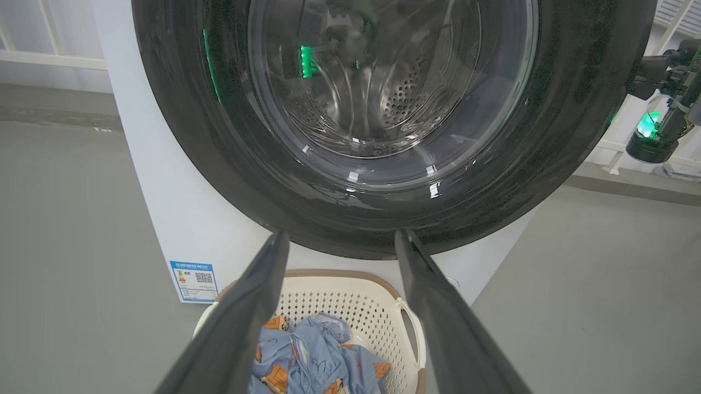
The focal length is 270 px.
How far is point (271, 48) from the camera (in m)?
0.285
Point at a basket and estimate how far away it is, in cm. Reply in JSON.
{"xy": [354, 296], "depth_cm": 47.4}
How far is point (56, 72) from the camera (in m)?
1.014
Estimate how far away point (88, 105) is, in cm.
101.5
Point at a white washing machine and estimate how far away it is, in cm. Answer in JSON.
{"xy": [337, 121], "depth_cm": 35.7}
